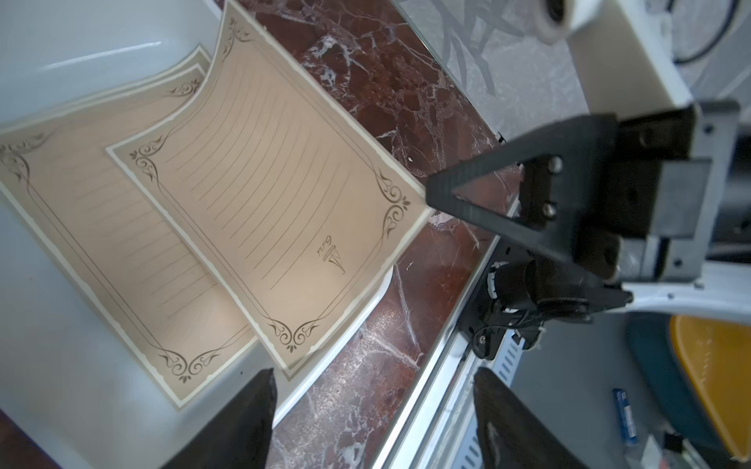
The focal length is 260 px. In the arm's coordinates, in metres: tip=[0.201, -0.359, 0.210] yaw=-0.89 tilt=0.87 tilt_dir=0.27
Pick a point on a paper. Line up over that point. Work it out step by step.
Paper: at (295, 207)
Going straight down, the gripper lands at: (303, 350)
Gap right in the picture ~ -0.017 m
Gap up in the picture ~ 0.106 m
Picture right, in the arm's axes = (cos(yaw), sin(yaw)) = (cos(-0.89), sin(-0.89)) = (0.629, -0.777)
Picture up, in the arm's axes = (-sin(yaw), cos(yaw)) = (0.777, 0.629)
Move = gap right * picture right + gap up * picture up = -0.017 * (0.629, -0.777) + 0.106 * (0.777, 0.629) = (0.072, 0.080) m
Target = tip + move = (0.201, -0.359) + (0.072, 0.080) = (0.273, -0.279) m
Distance to move = sqrt(0.072**2 + 0.080**2) = 0.108 m
Lined up before the move (within 0.02 m)? 0.108 >= 0.02, so no
